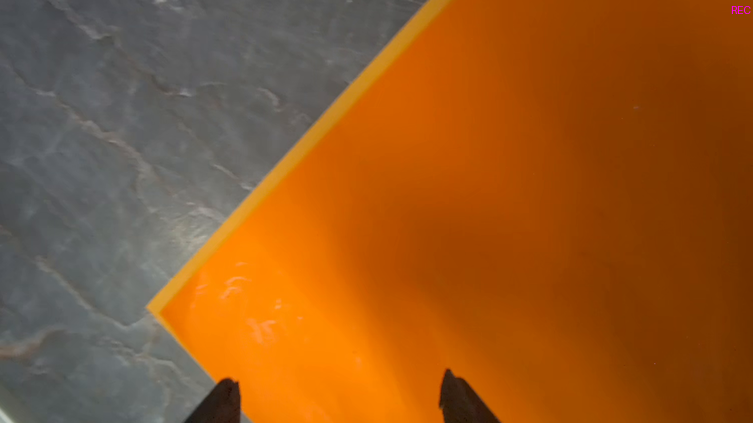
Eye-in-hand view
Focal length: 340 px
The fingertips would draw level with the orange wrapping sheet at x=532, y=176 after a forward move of 8.7 cm.
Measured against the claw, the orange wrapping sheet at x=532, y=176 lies right.
